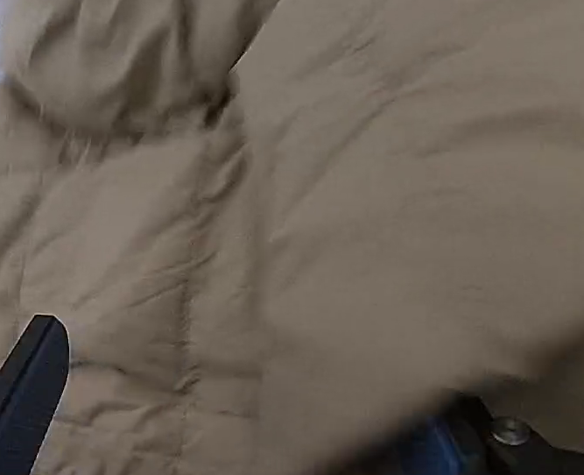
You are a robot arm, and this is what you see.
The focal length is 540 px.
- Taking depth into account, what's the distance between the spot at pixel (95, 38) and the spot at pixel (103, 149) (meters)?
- Roughly 0.049 meters.
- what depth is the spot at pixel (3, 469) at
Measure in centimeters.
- Depth: 7.4 centimeters.
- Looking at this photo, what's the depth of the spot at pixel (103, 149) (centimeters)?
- 22.4 centimeters.
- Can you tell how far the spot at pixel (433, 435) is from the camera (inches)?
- Somewhere near 3.5 inches.
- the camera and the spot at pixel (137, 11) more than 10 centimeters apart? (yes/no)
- Yes.
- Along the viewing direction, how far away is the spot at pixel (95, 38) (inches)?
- Estimated at 8.4 inches.
